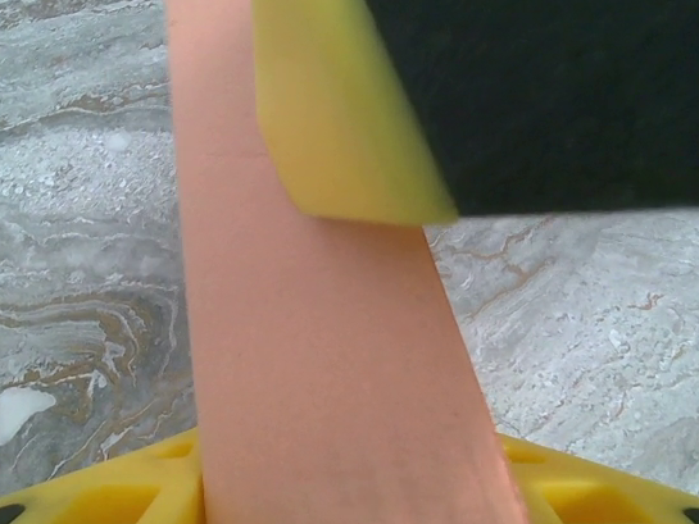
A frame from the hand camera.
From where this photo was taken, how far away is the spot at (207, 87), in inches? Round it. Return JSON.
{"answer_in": 3}
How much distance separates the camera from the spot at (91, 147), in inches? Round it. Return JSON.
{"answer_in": 9}
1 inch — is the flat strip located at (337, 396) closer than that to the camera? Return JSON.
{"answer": false}
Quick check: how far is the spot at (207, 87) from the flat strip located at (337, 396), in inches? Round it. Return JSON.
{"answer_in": 2}
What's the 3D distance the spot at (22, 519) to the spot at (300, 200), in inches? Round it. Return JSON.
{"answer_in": 2}
